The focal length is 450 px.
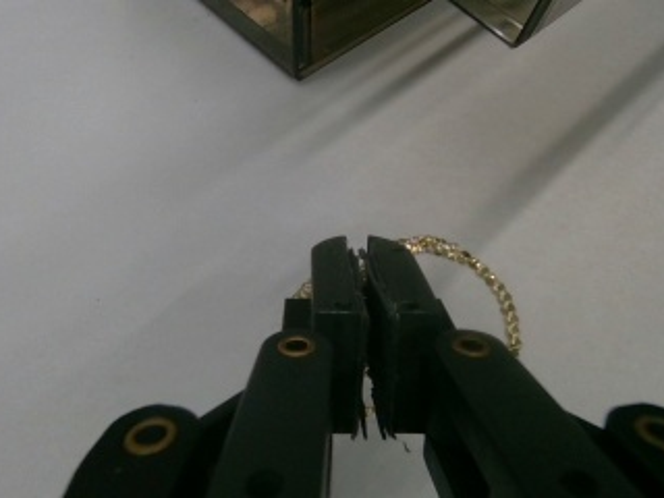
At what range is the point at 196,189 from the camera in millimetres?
164

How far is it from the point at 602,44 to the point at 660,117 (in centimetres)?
4.6

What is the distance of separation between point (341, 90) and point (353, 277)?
0.122 m

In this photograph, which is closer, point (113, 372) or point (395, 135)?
point (113, 372)

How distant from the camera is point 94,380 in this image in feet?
0.431

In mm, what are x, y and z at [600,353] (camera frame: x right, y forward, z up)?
(85, 145, -33)

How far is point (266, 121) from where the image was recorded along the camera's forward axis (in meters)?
0.181

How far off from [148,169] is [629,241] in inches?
6.99

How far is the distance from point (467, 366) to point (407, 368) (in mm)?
13

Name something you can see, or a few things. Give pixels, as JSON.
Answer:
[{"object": "gold hoop", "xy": [482, 289]}]

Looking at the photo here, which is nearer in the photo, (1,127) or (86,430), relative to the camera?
(86,430)

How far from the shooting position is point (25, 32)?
19.6cm

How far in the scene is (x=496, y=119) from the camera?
188 millimetres

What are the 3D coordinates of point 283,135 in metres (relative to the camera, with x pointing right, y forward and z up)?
(-0.019, 0.178, 0.045)

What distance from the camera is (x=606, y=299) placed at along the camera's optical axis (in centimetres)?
15.4

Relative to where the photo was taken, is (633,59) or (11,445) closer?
(11,445)

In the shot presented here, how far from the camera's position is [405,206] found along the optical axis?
0.166m

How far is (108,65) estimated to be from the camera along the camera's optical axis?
190 millimetres
